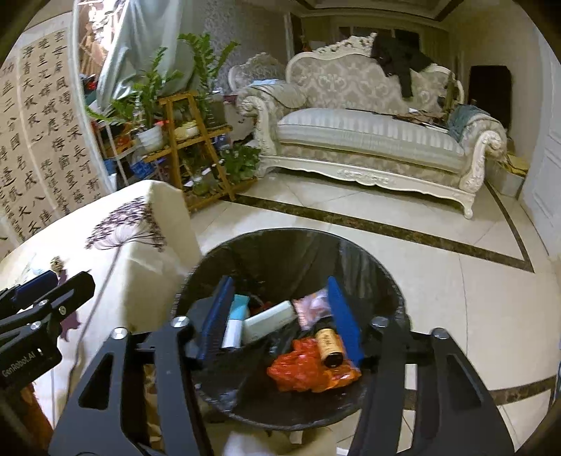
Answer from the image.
[request] checking depth order, the point at (280, 330) or the point at (267, 81) nearer the camera?
[reply] The point at (280, 330)
[request] How far from the camera would you say the point at (273, 192) is?
[reply] 1.5 m
[request] The point at (385, 320) or the point at (262, 160), farther from camera?
[reply] The point at (262, 160)
[request] What's the depth of the point at (146, 113) in this frame?
[reply] 0.9 m
[request] How far is the point at (146, 113) to the point at (262, 160)?
[reply] 0.9 m
[request] I'd like the distance from the camera to the point at (276, 156).
[reply] 1.5 m
